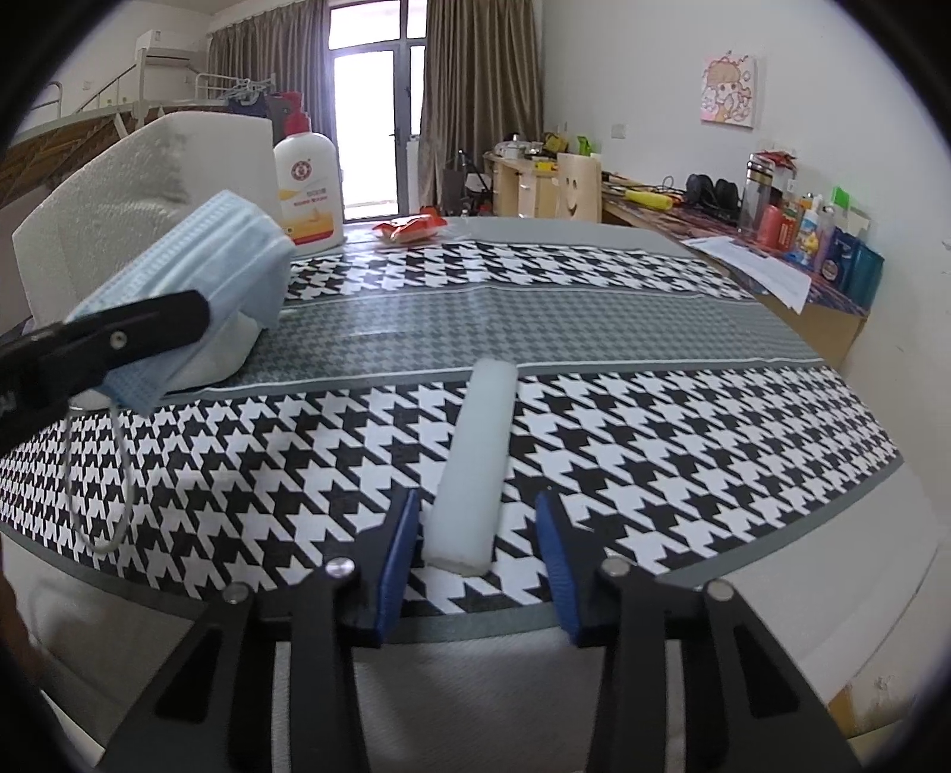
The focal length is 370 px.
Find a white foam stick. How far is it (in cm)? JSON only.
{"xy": [460, 527], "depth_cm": 11.5}
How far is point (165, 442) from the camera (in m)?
0.147
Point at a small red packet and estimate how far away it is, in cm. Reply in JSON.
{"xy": [421, 226], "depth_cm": 35.9}
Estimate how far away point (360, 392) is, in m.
0.180
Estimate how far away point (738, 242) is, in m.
0.565
